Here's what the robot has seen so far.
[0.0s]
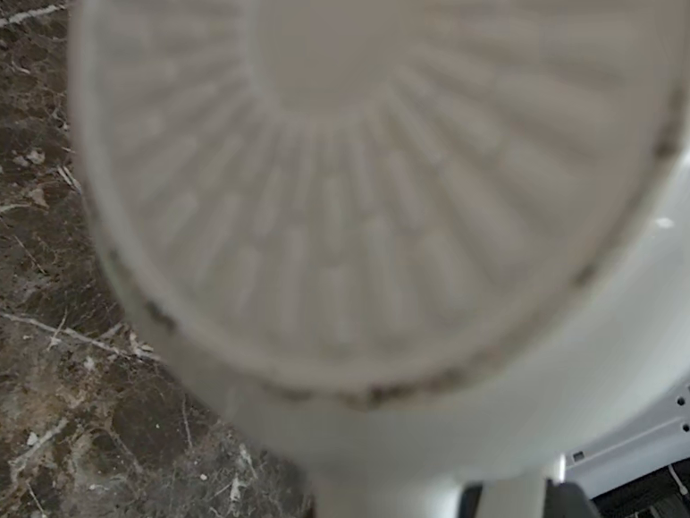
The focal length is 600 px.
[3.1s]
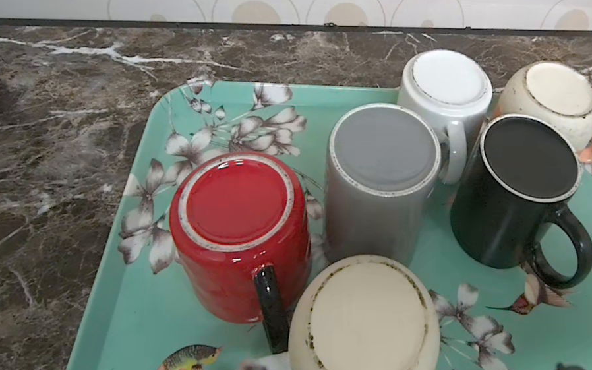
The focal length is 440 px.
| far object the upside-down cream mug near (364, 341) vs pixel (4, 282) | pixel (4, 282) |
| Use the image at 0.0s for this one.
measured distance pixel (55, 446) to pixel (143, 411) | 2.6 inches |
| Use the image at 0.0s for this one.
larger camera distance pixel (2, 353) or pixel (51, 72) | pixel (51, 72) |
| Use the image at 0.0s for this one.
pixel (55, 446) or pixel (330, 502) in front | pixel (330, 502) |
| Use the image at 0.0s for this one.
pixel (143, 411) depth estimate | 18.7 inches |
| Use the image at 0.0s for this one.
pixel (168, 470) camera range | 18.5 inches |
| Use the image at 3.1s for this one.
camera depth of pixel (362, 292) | 10.1 inches |
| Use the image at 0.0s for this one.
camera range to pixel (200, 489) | 19.0 inches |
